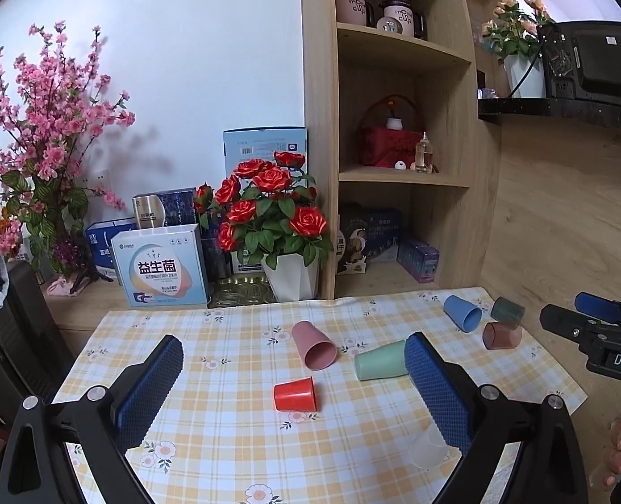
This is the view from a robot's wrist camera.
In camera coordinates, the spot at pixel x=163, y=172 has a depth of 88 centimetres.
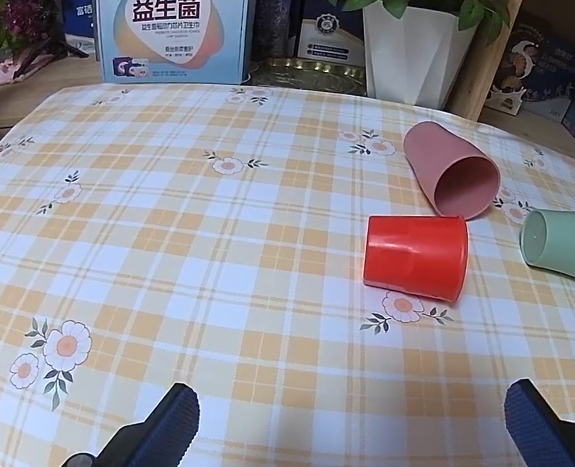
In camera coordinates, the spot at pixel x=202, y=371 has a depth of 22 centimetres.
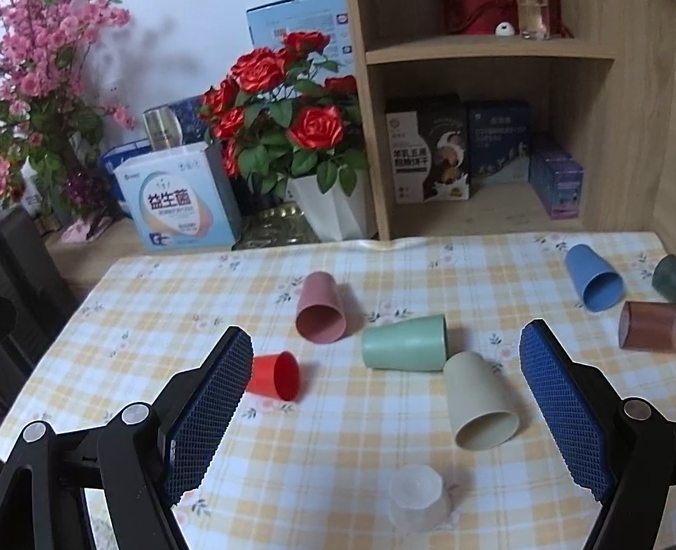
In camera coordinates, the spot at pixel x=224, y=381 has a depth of 10 centimetres.
